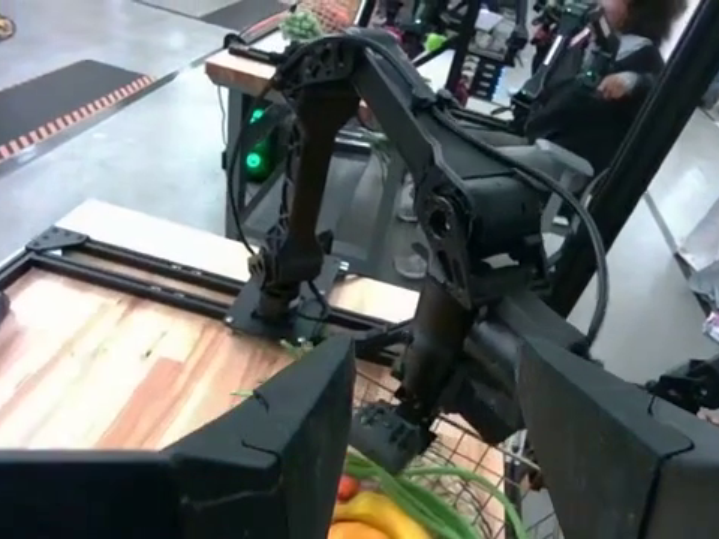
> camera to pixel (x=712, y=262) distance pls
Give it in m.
2.80m
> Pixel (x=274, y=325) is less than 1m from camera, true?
Yes
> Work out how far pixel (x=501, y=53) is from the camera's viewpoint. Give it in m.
2.34m
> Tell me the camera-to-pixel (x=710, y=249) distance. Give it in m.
2.87m
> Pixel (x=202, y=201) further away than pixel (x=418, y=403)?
Yes
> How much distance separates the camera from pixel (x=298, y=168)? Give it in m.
0.57m
